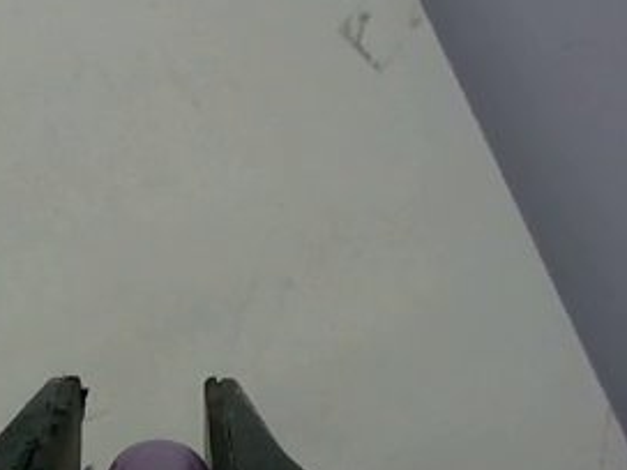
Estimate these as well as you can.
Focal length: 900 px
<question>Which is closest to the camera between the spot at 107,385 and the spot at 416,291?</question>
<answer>The spot at 107,385</answer>
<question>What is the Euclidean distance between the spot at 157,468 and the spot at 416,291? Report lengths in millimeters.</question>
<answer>~481 millimetres</answer>
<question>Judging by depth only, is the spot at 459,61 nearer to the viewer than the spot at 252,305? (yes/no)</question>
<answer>No</answer>
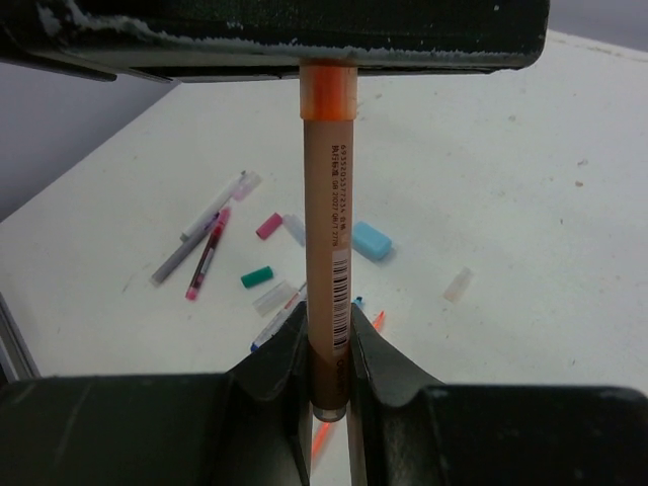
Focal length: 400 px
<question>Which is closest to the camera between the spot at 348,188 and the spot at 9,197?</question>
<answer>The spot at 348,188</answer>
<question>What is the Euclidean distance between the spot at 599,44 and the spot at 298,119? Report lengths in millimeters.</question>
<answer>~372 millimetres</answer>
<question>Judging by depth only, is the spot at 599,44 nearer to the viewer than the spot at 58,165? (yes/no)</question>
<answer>Yes</answer>
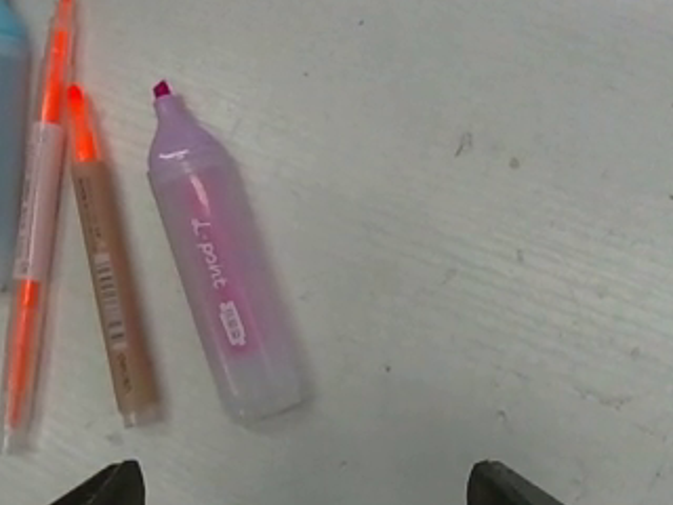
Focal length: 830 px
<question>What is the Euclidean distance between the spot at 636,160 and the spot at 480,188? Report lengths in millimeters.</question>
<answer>~43 millimetres</answer>
